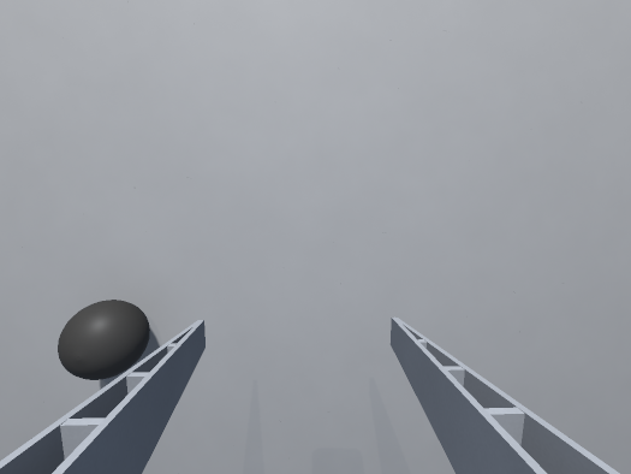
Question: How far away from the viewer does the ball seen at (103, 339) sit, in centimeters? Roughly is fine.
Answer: Maybe 19 centimeters.

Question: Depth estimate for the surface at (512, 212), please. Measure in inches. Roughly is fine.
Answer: Looks like 10 inches.

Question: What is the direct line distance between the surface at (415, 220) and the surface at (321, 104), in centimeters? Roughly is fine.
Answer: 13 centimeters

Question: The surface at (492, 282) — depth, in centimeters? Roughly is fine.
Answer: 26 centimeters from the camera.

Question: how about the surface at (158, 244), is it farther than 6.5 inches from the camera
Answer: Yes

